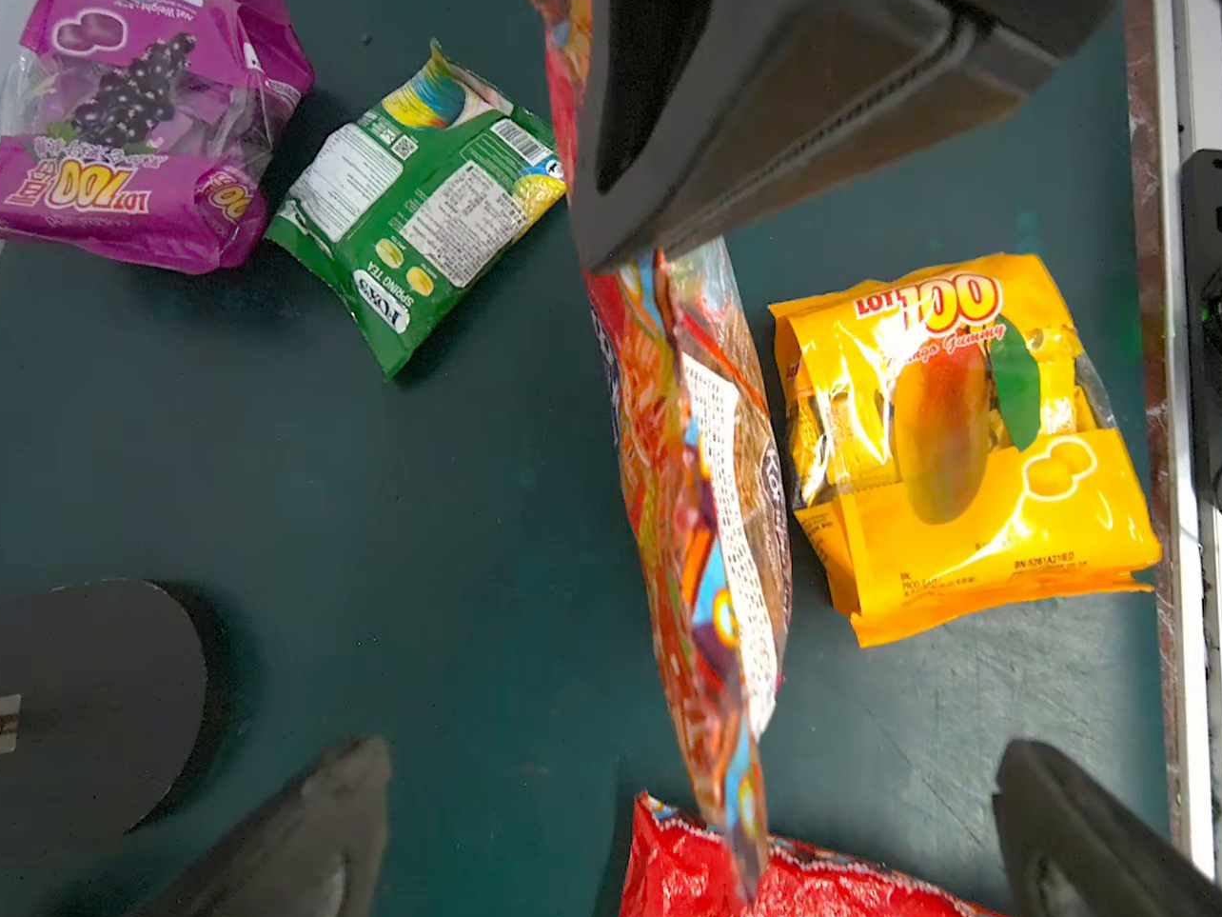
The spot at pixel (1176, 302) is 0 mm above the table.
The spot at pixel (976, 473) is 67 mm above the table.
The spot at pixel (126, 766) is 17 mm above the table.
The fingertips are 241 mm off the table.
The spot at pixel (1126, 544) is 68 mm above the table.
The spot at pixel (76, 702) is 17 mm above the table.
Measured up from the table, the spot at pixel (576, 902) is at 0 mm.
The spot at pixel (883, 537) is 60 mm above the table.
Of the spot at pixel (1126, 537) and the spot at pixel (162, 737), the spot at pixel (1126, 537) is higher.
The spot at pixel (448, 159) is 28 mm above the table.
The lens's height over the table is 346 mm.
